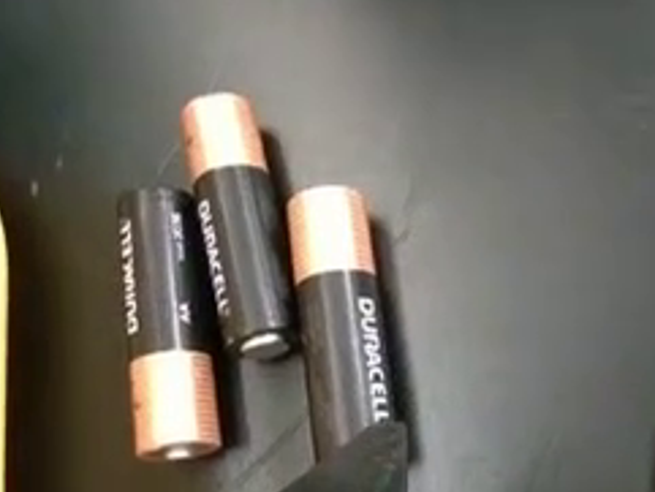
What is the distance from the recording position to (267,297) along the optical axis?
154mm

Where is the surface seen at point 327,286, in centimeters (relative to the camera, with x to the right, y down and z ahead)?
(0.0, 0.7, 15.1)

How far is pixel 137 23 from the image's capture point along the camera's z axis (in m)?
0.207

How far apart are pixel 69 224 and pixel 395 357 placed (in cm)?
7.7

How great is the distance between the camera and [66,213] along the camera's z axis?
19.3 centimetres

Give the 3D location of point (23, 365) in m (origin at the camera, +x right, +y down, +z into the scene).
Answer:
(-0.060, 0.024, 0.183)

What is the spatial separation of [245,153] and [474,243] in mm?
45

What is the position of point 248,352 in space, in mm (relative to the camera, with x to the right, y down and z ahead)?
(-13, 19, 155)

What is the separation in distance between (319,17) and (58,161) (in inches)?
2.50

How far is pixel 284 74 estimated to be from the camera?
0.625ft

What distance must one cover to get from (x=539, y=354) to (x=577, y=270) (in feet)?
0.057

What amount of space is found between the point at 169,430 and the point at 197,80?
80mm

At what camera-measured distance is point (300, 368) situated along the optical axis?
0.164 m

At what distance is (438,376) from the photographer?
15.7 cm

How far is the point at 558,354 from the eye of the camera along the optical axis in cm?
15.3

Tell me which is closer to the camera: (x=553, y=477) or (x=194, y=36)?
(x=553, y=477)

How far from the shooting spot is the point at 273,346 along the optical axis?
154 mm

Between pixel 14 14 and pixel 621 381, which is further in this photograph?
pixel 14 14

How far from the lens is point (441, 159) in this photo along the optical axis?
173 mm

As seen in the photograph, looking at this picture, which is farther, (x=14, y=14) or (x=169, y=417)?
(x=14, y=14)
